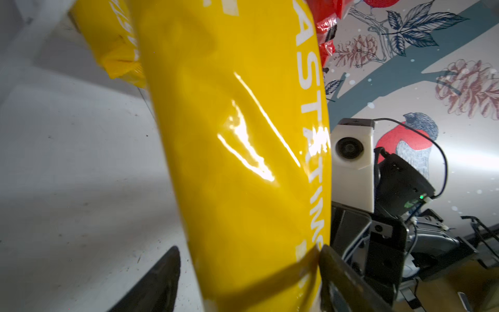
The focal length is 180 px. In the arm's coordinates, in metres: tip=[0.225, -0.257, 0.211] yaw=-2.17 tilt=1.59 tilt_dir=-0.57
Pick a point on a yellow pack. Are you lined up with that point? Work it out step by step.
Yellow pack: at (229, 55)
Where the gripper would land if lowered straight down: (246, 253)
Error right in the picture: about -0.073 m
Error up in the picture: about -0.007 m (as if seen from straight overhead; perspective puts the point's pixel above the landing spot)
Picture right, in the arm's axes = (cos(yaw), sin(yaw)) = (cos(-2.17), sin(-2.17)) = (-0.564, -0.826)
Picture up, in the arm's axes = (-sin(yaw), cos(yaw)) = (0.826, -0.564)
Move = error right * picture right + error up * picture up = -0.073 * (-0.564, -0.826) + (-0.007) * (0.826, -0.564) = (0.035, 0.064) m
Goal = tip + move = (0.225, -0.257) + (0.035, 0.064) = (0.260, -0.193) m
Distance to move = sqrt(0.035^2 + 0.064^2) = 0.073 m
Lined up (within 0.02 m)? 0.073 >= 0.02, so no
